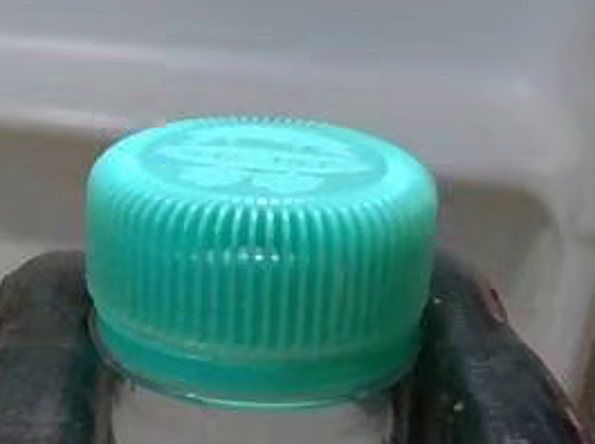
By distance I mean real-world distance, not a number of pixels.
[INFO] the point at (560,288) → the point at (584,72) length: 2.9 in
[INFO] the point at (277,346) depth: 2.7 in
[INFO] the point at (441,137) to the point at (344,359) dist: 10.1 in
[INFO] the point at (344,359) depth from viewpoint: 2.8 in
